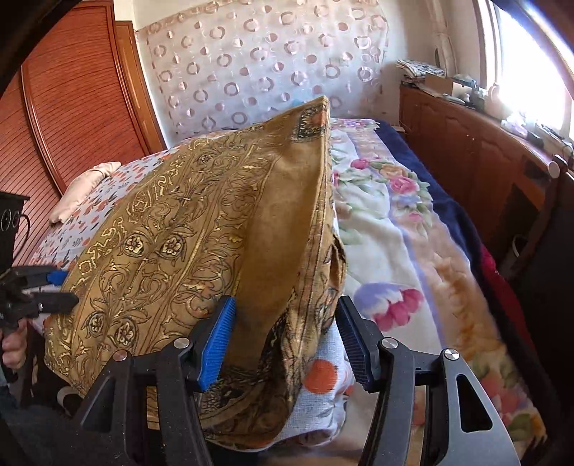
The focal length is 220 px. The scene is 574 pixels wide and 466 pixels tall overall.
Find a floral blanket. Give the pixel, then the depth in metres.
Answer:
[395, 233], 0.500 metres

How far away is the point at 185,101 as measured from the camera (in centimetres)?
170.9

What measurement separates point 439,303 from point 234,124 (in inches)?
85.79

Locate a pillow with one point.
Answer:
(86, 182)

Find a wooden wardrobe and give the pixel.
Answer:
(72, 107)

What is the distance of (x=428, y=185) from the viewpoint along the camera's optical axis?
64.7 centimetres

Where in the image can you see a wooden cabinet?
(466, 150)

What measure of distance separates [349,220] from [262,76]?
5.891 feet

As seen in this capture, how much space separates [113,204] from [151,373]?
368 millimetres

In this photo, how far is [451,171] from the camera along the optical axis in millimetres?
1038

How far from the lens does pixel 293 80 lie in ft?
5.195

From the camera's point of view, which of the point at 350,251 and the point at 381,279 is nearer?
the point at 381,279

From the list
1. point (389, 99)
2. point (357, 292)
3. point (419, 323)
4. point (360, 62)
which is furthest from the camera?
point (389, 99)

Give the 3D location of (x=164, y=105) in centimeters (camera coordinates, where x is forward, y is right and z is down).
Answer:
(171.7, -125.9, -144.1)

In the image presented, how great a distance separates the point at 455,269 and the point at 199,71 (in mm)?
2334

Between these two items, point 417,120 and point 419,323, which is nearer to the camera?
point 419,323

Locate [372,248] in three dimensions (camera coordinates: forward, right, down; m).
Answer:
(0.481, 0.198, 0.009)

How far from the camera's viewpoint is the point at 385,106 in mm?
1610

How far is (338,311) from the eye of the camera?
0.107 metres

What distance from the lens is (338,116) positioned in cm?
175.0

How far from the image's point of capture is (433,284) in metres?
0.384
